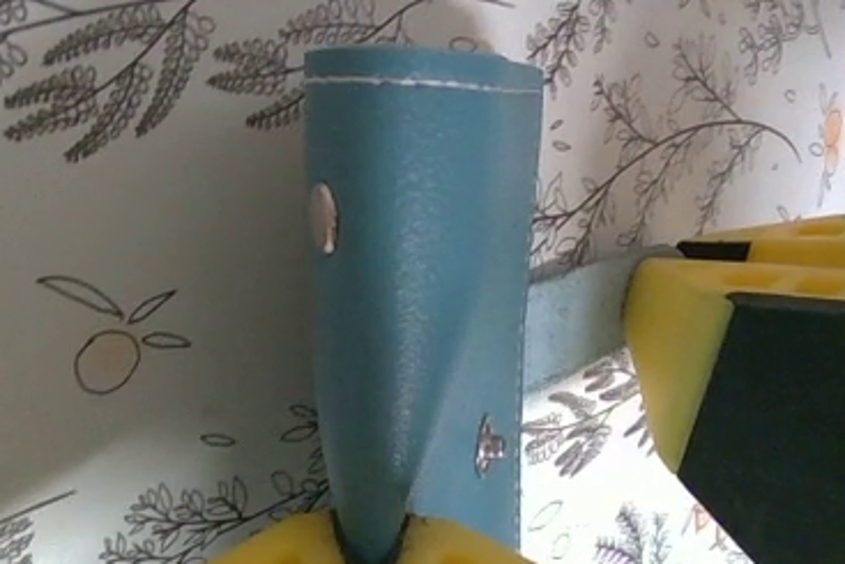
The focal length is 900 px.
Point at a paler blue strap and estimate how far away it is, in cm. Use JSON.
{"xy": [420, 134], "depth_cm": 8.0}
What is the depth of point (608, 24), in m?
0.175
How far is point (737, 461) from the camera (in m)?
0.149
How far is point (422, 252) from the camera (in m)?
0.082
